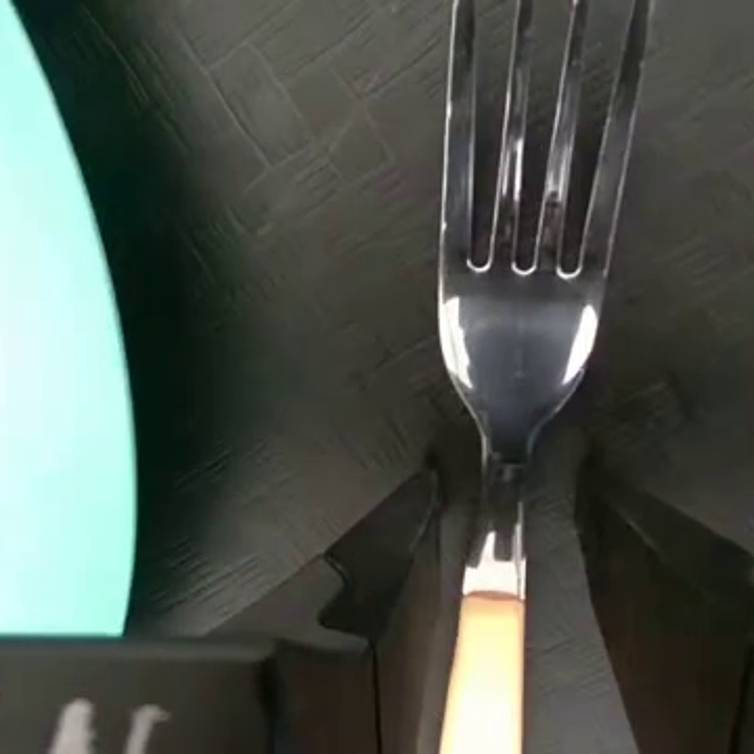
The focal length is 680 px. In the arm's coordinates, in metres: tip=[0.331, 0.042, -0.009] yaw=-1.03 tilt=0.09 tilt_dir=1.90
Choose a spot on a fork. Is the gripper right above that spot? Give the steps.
Fork: at (509, 315)
Spot straight below the gripper: (509, 495)
Offset right in the picture ≈ -0.001 m
Offset up in the picture ≈ 0.032 m
Picture right, in the arm's axes = (cos(yaw), sin(yaw)) = (cos(-1.03), sin(-1.03)) = (0.515, -0.857)
Picture up, in the arm's axes = (-sin(yaw), cos(yaw)) = (0.857, 0.515)
Move = offset right * picture right + offset up * picture up = -0.001 * (0.515, -0.857) + 0.032 * (0.857, 0.515) = (0.027, 0.017) m
New position = tip + move = (0.331, 0.042) + (0.027, 0.017) = (0.358, 0.059) m
Length of the move = sqrt(0.027^2 + 0.017^2) = 0.032 m
Lined up (within 0.02 m)? 0.032 >= 0.02, so no
